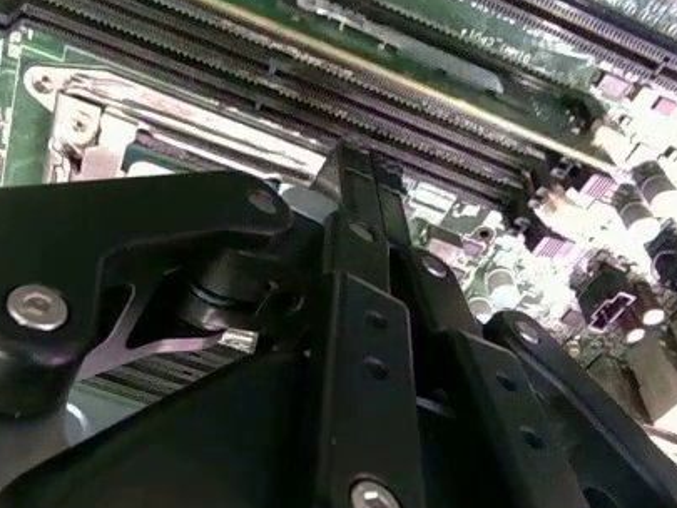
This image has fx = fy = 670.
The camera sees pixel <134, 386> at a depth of 23.4 cm.
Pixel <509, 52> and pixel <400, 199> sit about 4.7 cm from each other.
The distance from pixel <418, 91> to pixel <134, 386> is 15.9 cm.
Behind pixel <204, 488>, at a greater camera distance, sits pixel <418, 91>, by 6.3 cm.
